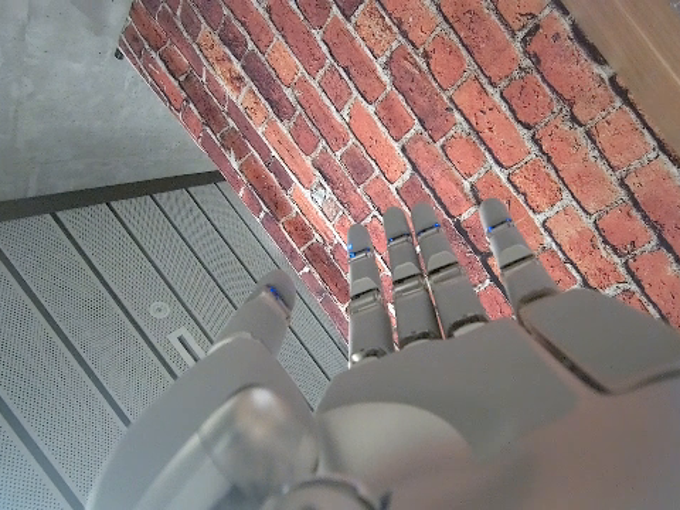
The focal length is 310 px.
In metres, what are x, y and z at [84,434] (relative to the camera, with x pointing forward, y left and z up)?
(1.059, 0.797, -0.520)

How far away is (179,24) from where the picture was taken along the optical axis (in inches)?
35.59

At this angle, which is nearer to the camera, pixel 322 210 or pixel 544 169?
pixel 544 169

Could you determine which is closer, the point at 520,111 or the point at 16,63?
the point at 520,111

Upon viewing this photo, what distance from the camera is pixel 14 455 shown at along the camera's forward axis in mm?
955

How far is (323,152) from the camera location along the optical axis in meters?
0.80

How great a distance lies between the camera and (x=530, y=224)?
2.002ft

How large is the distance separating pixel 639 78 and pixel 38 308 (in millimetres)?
1666

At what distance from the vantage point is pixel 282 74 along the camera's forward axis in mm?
789

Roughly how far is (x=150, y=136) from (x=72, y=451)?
1113mm

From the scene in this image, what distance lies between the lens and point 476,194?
64.3 centimetres

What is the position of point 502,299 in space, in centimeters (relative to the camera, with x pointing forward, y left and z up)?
(68.4, -37.1, -9.4)

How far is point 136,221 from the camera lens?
1531 mm

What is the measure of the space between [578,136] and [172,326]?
1494 millimetres

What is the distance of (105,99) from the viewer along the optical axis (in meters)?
1.20

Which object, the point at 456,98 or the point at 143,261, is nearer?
the point at 456,98

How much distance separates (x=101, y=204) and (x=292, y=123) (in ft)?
3.69

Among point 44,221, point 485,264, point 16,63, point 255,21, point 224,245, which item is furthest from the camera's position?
point 224,245

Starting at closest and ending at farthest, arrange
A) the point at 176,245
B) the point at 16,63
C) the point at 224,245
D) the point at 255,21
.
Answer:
the point at 255,21
the point at 16,63
the point at 176,245
the point at 224,245

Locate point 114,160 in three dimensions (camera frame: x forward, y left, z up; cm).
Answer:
(143.7, 94.6, 36.4)

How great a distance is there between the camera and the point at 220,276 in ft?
5.44

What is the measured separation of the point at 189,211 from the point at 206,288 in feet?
1.37

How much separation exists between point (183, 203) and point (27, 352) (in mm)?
862
